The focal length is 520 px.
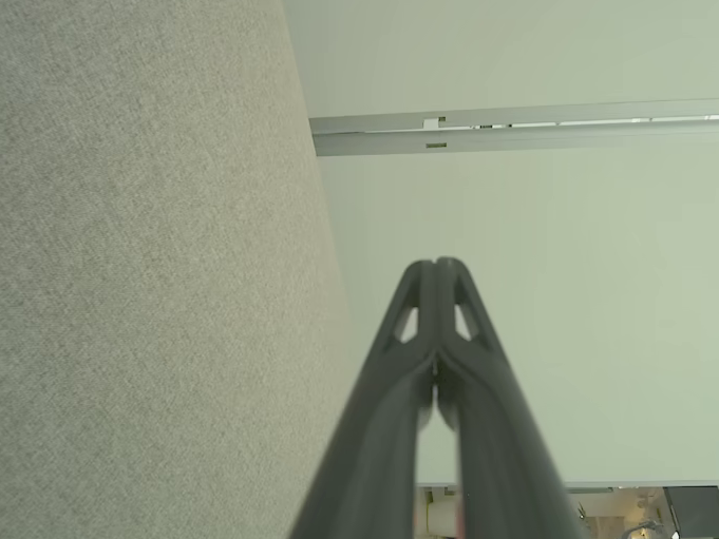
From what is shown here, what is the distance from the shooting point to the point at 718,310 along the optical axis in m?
0.996

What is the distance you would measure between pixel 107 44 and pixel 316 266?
12.32 inches

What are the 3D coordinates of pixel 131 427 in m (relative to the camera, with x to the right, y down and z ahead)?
(-0.108, 0.075, 0.260)

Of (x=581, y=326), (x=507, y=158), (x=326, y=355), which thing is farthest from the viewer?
(x=581, y=326)

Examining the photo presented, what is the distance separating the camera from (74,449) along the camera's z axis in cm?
23.0

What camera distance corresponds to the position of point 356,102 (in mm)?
831

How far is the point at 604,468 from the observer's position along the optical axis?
1398 mm

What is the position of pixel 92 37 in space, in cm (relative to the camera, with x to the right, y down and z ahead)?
(-11.1, -9.7, 22.1)

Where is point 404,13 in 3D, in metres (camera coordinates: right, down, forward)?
(0.067, -0.374, 0.732)

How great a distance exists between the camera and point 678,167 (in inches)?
32.17

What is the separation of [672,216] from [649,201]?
0.187ft

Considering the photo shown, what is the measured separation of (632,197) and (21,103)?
90.9cm

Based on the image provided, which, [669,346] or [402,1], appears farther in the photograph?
[669,346]

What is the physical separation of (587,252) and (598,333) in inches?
8.95

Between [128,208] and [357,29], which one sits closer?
[128,208]

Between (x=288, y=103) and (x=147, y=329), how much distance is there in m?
0.259

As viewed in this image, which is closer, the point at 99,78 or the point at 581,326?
the point at 99,78

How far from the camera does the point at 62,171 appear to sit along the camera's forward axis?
0.211 metres

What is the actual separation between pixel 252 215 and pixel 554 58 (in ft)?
1.944

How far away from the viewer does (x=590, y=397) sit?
1210mm

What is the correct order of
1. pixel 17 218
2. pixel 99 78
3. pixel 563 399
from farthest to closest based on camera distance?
pixel 563 399 → pixel 99 78 → pixel 17 218

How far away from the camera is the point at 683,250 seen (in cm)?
91.9

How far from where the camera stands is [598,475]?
140.4cm
